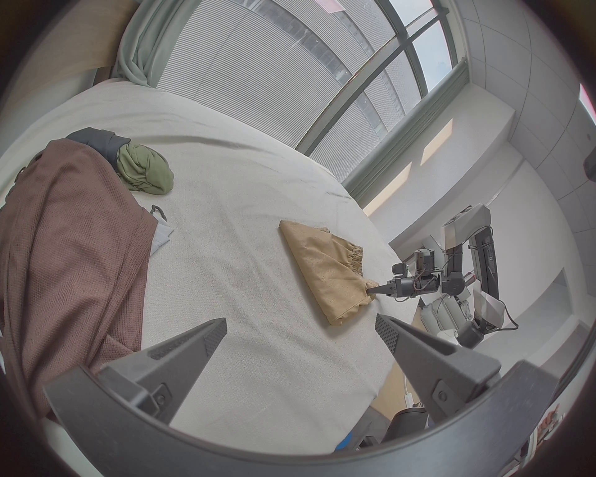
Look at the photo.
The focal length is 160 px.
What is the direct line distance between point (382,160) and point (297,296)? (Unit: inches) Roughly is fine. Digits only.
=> 83
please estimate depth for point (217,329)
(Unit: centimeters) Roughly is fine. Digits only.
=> 8
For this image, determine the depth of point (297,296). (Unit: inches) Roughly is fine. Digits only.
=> 11
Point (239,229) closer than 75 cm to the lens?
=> yep
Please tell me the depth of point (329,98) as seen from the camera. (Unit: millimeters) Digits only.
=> 1150
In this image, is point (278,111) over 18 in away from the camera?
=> yep
